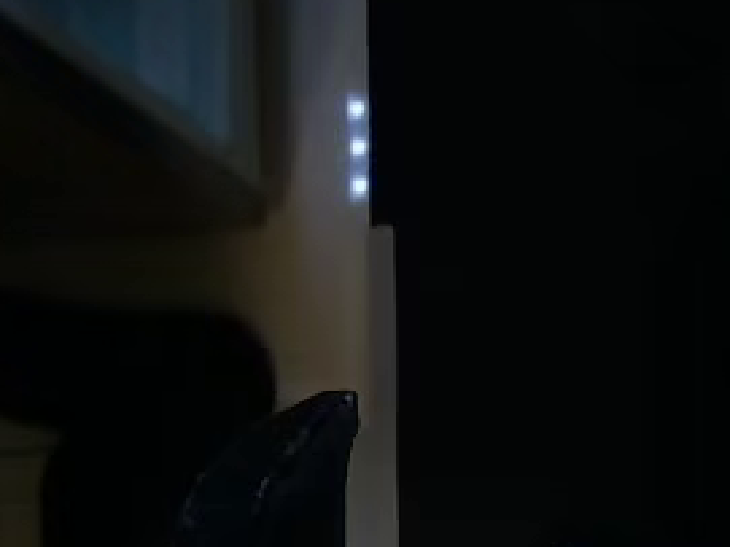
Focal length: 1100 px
Query: distance from the surface at column 413, row 109 to the surface at column 391, row 179?
A. 2 centimetres B. 4 centimetres C. 1 centimetre D. 8 centimetres
Result: B
Query: How far back from the lens is the surface at column 383, row 381?
A. 154 centimetres B. 37 centimetres C. 60 centimetres D. 96 centimetres
Result: C
Query: Quick one: depth of the surface at column 327, row 421?
A. 46 centimetres B. 21 centimetres C. 10 centimetres
Result: C
Query: Depth comparison between the surface at column 171, row 76 and the surface at column 168, row 119: which is farther?
A. the surface at column 171, row 76 B. the surface at column 168, row 119
Result: A
Query: Please report the distance between the lens and the surface at column 413, row 109.
A. 13 centimetres B. 60 centimetres C. 6 centimetres D. 28 centimetres
Result: B
Query: Please tell me the depth of the surface at column 394, row 127 as seen from the camera.
A. 17 centimetres B. 9 centimetres C. 60 centimetres D. 32 centimetres
Result: C
